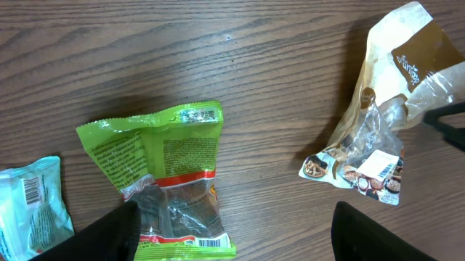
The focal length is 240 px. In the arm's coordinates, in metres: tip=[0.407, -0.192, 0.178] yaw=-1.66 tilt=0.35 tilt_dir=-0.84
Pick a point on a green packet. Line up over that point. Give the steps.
Green packet: pixel (152, 151)
Spot straight below the gripper: (195, 132)
Error right in the image ≈ -0.043 m
Error up in the image ≈ -0.016 m
Image right, in the arm's axes = (cos(yaw), sin(yaw)) = (cos(-1.66), sin(-1.66)) = (-0.089, -0.996)
Image up, in the arm's axes = (-sin(yaw), cos(yaw)) = (0.996, -0.089)
Move = error right × image right + error up × image up = -0.043 × (-0.089, -0.996) + (-0.016) × (0.996, -0.089) = (-0.012, 0.044) m
Goal = tip + move = (0.407, -0.192) + (-0.012, 0.044) = (0.395, -0.148) m
Distance to move = √((-0.012)² + 0.044²) = 0.046 m
Lined up before moving (within 0.02 m)? 0.046 ≥ 0.02, so no
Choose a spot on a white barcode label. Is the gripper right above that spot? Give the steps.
White barcode label: pixel (380, 163)
Spot straight below the gripper: (195, 132)
Error right in the image ≈ 0.220 m
Error up in the image ≈ -0.042 m
Image right, in the arm's axes = (cos(yaw), sin(yaw)) = (cos(-1.66), sin(-1.66)) = (-0.089, -0.996)
Image up, in the arm's axes = (-sin(yaw), cos(yaw)) = (0.996, -0.089)
Move = error right × image right + error up × image up = 0.220 × (-0.089, -0.996) + (-0.042) × (0.996, -0.089) = (-0.061, -0.215) m
Goal = tip + move = (0.407, -0.192) + (-0.061, -0.215) = (0.346, -0.407) m
Distance to move = √((-0.061)² + (-0.215)²) = 0.223 m
Lined up (within 0.02 m)? 0.223 ≥ 0.02, so no
